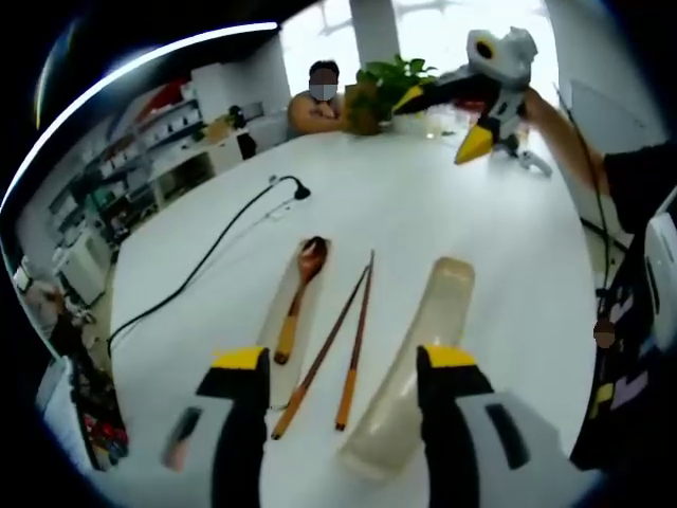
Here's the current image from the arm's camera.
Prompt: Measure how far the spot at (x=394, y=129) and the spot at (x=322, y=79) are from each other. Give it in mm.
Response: 640

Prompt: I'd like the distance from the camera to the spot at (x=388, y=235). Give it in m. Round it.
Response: 0.33

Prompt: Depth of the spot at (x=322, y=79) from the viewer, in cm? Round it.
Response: 104

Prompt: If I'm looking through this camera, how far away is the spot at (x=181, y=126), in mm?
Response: 2927

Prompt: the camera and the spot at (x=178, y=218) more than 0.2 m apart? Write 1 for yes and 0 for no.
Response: 1

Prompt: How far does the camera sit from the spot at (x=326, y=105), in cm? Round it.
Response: 109

